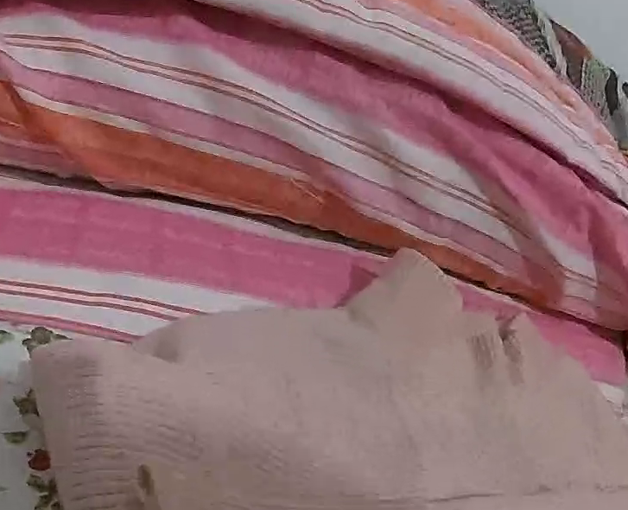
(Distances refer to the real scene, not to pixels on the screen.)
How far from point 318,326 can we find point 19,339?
13.1cm

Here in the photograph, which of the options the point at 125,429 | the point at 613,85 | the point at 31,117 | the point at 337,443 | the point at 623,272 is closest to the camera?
the point at 125,429

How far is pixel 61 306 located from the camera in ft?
0.682

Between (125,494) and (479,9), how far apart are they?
412 mm

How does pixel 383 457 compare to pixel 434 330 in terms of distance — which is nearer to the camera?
pixel 383 457

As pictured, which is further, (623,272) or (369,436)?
(623,272)

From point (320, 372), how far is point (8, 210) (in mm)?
178

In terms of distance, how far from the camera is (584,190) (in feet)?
1.115

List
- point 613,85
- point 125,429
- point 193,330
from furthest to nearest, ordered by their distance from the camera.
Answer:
point 613,85
point 193,330
point 125,429

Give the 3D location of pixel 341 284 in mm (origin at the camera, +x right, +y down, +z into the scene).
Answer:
(15, 16, 300)

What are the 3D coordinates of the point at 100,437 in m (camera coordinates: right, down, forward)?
(-0.056, 0.047, 0.126)

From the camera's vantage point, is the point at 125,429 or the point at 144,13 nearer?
the point at 125,429

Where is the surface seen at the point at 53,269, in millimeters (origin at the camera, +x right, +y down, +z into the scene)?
(-117, 2, 222)

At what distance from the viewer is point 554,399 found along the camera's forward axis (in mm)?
281

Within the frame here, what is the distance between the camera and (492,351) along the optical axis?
29.2 cm

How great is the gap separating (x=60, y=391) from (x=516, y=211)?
290mm

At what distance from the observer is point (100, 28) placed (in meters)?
0.243

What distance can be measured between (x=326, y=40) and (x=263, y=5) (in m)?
0.037

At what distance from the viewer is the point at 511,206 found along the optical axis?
0.329 m

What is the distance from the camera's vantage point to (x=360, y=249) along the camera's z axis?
0.336 meters

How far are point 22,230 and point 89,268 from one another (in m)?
0.044

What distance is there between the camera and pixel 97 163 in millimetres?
265

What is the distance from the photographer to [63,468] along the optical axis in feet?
0.408
